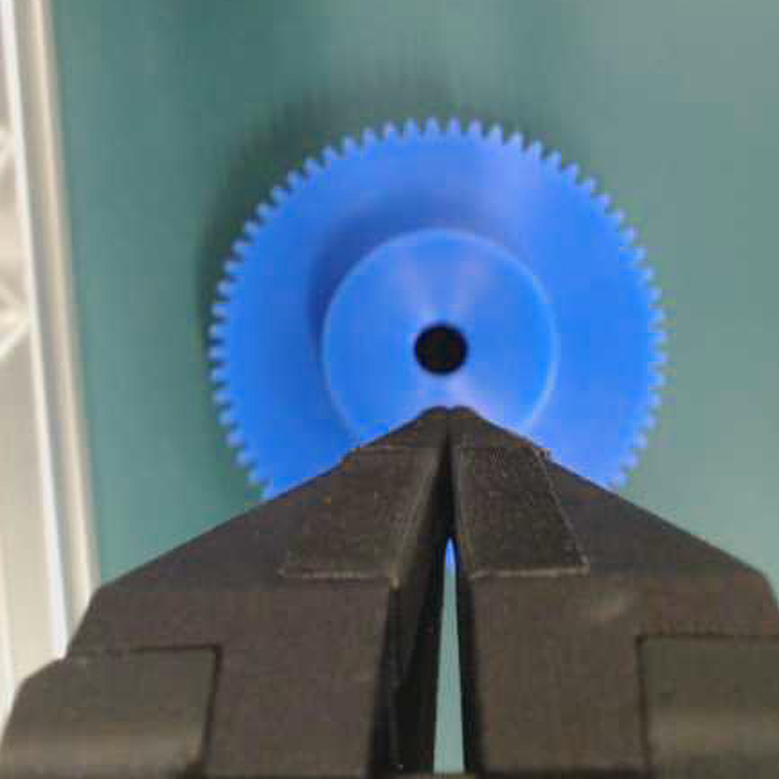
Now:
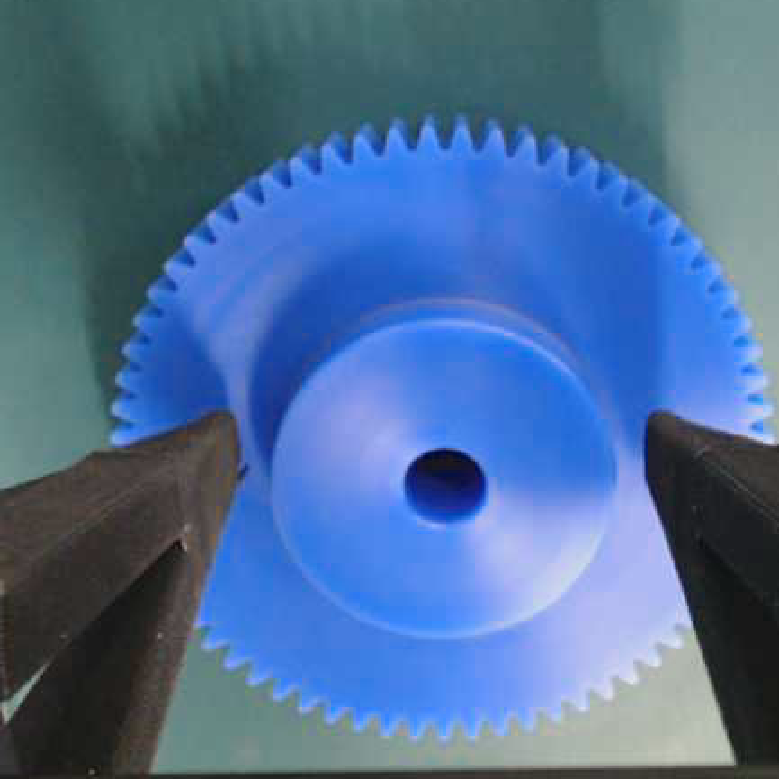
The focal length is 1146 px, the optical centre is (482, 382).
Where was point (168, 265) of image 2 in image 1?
[262, 208]
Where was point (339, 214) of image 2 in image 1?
[375, 176]
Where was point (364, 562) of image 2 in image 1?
[384, 403]
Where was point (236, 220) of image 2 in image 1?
[308, 178]
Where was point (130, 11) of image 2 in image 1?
[247, 65]
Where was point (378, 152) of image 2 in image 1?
[401, 144]
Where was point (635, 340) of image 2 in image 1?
[569, 262]
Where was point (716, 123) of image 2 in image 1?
[618, 142]
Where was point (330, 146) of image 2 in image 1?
[371, 135]
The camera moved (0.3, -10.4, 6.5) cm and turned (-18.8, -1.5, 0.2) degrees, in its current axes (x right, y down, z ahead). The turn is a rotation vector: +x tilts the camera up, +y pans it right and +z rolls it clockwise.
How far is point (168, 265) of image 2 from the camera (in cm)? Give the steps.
Same point in image 1: (262, 208)
Lens distortion: small
Without the rotation = (262, 208) rotated by (18.8, 1.5, -0.2) degrees = (269, -210)
Parallax in y = -210 − 265 = -475 px
Pixels from centre = -210 − 382 = -592 px
Depth = (focal length × move down − pixels from centre × move ahead) / parallax = (1146 × (-10.4) − (-592) × 6.5) / (-475) = (-11918.4 − (-3848)) / (-475) = -8070.4 / (-475) = 17.0 cm
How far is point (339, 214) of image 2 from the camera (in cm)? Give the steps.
Same point in image 1: (375, 176)
Lens distortion: small
Without the rotation = (375, 176) rotated by (18.8, 1.5, -0.2) degrees = (392, -252)
Parallax in y = -252 − 214 = -466 px
Pixels from centre = -252 − 382 = -634 px
Depth = (focal length × move down − pixels from centre × move ahead) / parallax = (1146 × (-10.4) − (-634) × 6.5) / (-466) = (-11918.4 − (-4121)) / (-466) = -7797.4 / (-466) = 16.7 cm
